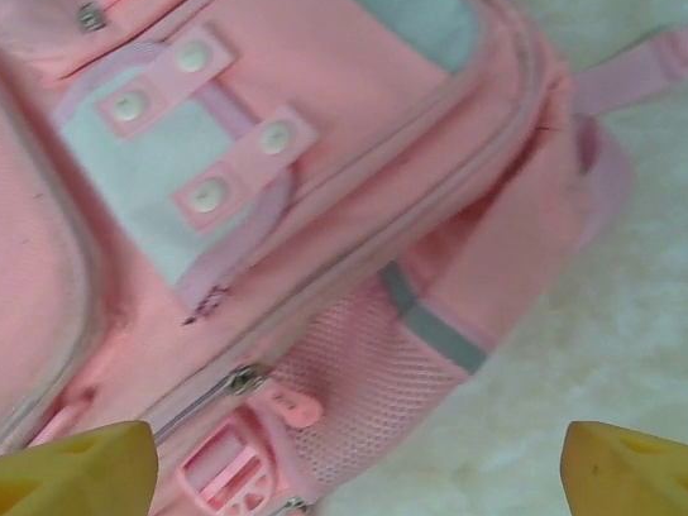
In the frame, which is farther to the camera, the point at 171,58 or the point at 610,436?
the point at 171,58

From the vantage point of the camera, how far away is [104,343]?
18.2 centimetres

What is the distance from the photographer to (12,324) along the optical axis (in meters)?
0.193

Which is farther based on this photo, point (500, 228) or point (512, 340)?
point (512, 340)

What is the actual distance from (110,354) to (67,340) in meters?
0.017

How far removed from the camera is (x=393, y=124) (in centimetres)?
18.8

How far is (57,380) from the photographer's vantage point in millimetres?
181

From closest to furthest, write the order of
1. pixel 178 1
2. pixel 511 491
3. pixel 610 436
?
pixel 610 436, pixel 511 491, pixel 178 1

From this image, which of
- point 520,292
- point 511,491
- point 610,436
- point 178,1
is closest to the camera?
point 610,436

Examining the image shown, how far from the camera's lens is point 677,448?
77 mm

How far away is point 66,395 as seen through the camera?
0.183 m

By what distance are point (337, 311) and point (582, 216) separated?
10.4 cm

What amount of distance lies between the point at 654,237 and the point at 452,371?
11.8 centimetres

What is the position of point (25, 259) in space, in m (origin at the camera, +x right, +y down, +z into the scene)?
(-0.124, 0.001, 0.196)

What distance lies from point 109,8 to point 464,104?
174mm

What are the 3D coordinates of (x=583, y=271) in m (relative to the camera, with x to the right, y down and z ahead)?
(0.108, 0.006, 0.221)

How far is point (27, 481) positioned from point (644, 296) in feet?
0.739

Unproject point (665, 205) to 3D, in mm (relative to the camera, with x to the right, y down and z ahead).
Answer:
(145, -24, 218)

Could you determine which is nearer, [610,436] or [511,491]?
[610,436]

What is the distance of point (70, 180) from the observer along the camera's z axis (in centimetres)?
21.0

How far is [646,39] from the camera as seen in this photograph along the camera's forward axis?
24.1 centimetres

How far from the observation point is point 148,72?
0.212 metres

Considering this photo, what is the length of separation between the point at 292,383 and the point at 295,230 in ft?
0.214
